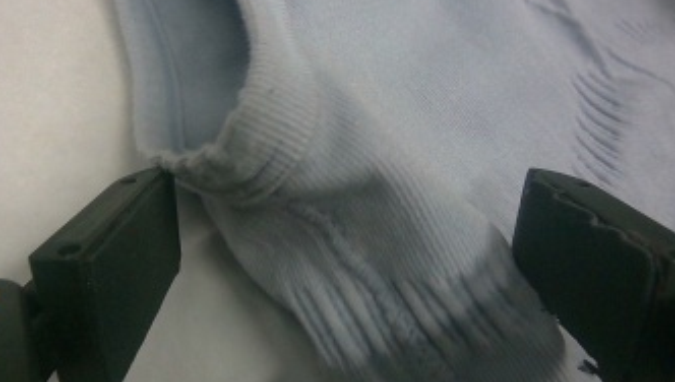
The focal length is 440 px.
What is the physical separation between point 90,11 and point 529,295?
0.487ft

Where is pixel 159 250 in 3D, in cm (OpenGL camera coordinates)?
(-3.5, -1.2, -8.5)

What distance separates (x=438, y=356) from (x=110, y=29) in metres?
0.13

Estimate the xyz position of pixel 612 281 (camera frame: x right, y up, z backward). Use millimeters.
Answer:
(45, -15, -76)

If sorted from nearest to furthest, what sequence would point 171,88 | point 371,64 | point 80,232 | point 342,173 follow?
1. point 80,232
2. point 342,173
3. point 171,88
4. point 371,64

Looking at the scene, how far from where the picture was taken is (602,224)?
0.08 m

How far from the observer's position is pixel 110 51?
4.93 inches

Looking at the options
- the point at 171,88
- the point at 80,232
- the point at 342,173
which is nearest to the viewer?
the point at 80,232

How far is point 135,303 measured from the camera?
0.07 meters

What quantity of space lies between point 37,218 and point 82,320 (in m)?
0.05

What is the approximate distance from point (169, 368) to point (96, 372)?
0.04m

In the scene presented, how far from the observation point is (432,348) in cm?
9.8

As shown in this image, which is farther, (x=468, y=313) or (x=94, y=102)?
(x=94, y=102)

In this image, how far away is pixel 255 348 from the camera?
0.11m

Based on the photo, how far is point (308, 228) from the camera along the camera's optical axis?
9.9cm

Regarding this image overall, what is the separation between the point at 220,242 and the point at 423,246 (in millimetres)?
46

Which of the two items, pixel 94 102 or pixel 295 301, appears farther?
pixel 94 102

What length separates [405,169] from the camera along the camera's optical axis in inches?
3.84

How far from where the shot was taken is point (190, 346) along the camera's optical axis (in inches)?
4.02

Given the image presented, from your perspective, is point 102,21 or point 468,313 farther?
point 102,21

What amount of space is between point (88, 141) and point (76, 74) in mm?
23

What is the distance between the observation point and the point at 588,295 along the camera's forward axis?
0.266ft

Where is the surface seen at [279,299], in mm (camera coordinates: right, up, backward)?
(-13, -24, -97)
